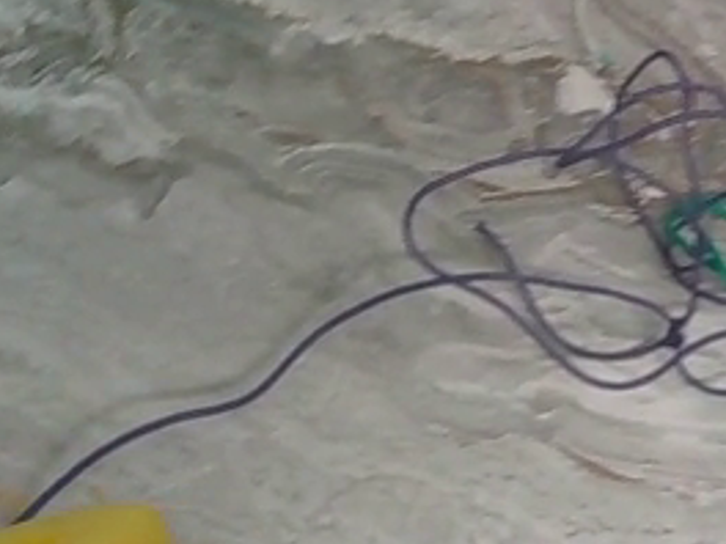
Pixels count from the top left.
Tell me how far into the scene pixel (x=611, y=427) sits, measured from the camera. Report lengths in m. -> 0.284 meters.
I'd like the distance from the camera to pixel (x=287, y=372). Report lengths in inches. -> 10.3 inches.
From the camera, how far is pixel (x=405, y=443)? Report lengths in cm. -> 26.5 centimeters.
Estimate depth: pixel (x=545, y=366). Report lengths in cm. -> 28.4 centimeters.
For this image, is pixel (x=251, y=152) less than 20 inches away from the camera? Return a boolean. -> True
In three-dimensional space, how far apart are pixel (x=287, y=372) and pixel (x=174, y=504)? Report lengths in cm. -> 3.8 centimeters.
